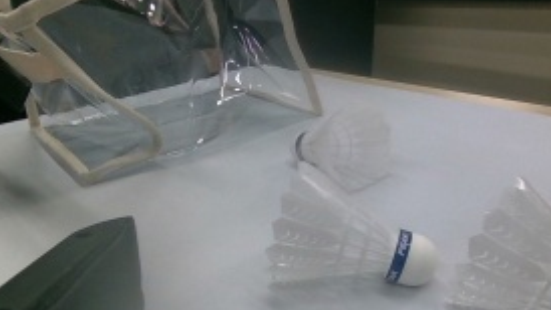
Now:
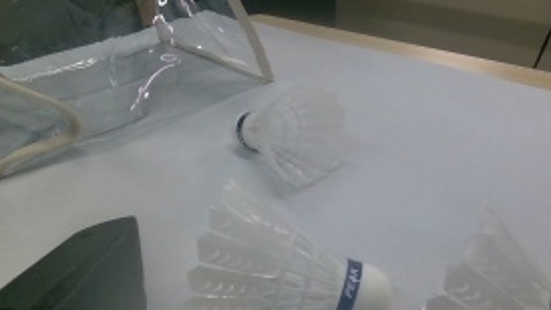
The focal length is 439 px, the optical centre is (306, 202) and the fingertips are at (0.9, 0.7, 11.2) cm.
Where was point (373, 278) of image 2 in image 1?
[421, 245]
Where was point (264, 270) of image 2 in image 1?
[327, 245]
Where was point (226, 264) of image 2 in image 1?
[295, 242]
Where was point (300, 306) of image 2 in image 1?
[358, 270]
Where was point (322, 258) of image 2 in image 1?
[377, 233]
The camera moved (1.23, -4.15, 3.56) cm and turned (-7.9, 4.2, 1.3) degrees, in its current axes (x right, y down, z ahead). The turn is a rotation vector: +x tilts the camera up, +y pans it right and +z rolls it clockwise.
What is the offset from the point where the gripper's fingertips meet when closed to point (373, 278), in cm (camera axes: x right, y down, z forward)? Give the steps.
In image 1: (421, 245)
Lens distortion: small
With the camera's turn undone = (421, 245) rotated by (7.9, -4.2, -1.3) degrees = (387, 182)
Disparity in y = 182 - 278 = -96 px
Pixels from centre = 182 - 202 = -20 px
Depth = (focal length * move down - pixels from centre * move ahead) / disparity = (439 * (-4.15) - (-20) * 3.56) / (-96) = (-1821.85 - (-71.2)) / (-96) = -1750.65 / (-96) = 18.2 cm
Right of the camera = (x - centre x) * depth / focal length = (373 - 306) * 18.2 / 439 = 2.8 cm
Down from the camera = (y - centre y) * depth / focal length = (278 - 202) * 18.2 / 439 = 3.2 cm
From the fingertips = (right, down, depth) - fingertips = (2.8, 3.2, 18.2) - (0.9, 0.7, 11.2) = (1.9, 2.5, 7.0) cm
Would the fingertips close on that exact spot? no
